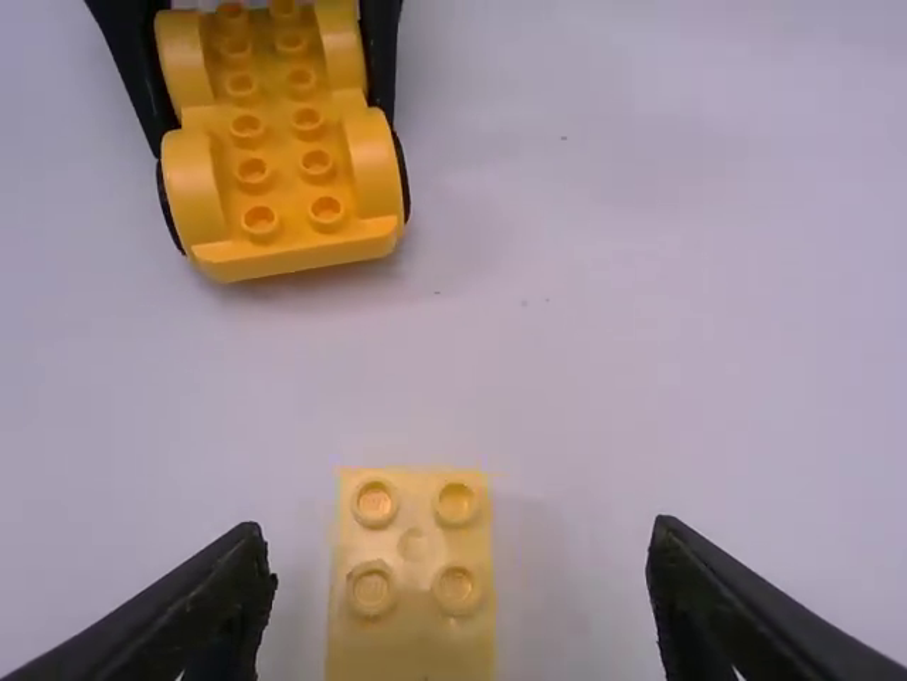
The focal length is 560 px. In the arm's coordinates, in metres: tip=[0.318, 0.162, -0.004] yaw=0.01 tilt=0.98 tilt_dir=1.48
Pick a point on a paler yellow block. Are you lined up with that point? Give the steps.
Paler yellow block: pixel (411, 617)
Where the gripper would land if lowered straight down: (448, 563)
Offset right in the image ≈ -0.006 m
Offset up in the image ≈ -0.009 m
Image right, in the arm's axes = (cos(yaw), sin(yaw)) = (cos(0.01), sin(0.01)) = (1.000, 0.010)
Image up, in the arm's axes = (-sin(yaw), cos(yaw)) = (-0.010, 1.000)
Move = offset right × image right + offset up × image up = -0.006 × (1.000, 0.010) + (-0.009) × (-0.010, 1.000) = (-0.006, -0.009) m
Target = tip + move = (0.318, 0.162) + (-0.006, -0.009) = (0.312, 0.153) m
Length of the move = √((-0.006)² + (-0.009)²) = 0.011 m
Lined up (within 0.02 m)? 0.011 < 0.02, so yes
